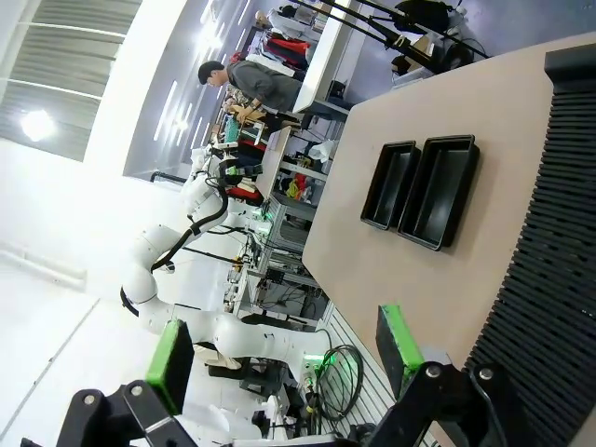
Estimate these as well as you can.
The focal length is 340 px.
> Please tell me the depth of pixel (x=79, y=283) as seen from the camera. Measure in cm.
364.8 cm.
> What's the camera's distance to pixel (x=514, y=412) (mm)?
73 mm.
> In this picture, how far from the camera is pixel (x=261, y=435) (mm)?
1067 mm.
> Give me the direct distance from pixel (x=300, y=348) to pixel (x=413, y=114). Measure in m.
0.783 m.
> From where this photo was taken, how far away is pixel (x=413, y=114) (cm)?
70.6 cm.
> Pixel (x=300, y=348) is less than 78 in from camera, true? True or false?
True.
